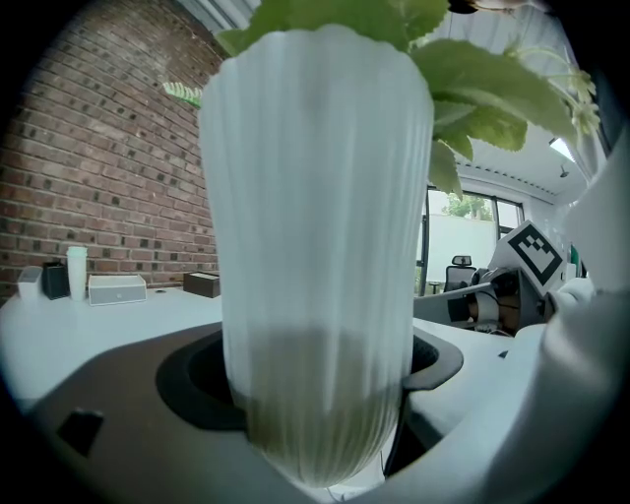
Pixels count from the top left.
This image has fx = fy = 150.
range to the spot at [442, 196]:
2.35 meters
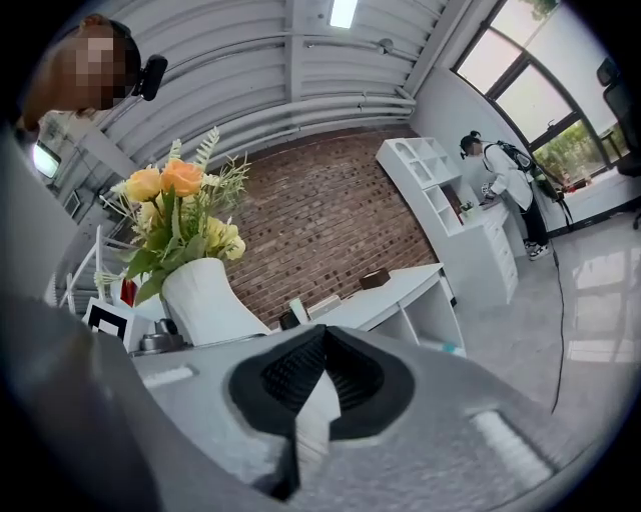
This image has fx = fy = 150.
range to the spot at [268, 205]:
1.36 meters
